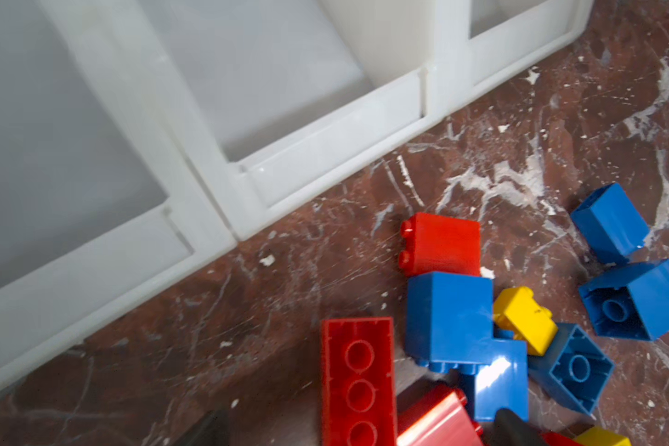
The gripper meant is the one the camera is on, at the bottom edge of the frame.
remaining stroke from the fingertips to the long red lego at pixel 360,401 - 35 millimeters
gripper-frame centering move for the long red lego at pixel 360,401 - right: 1 millimeter; down: 32 millimeters
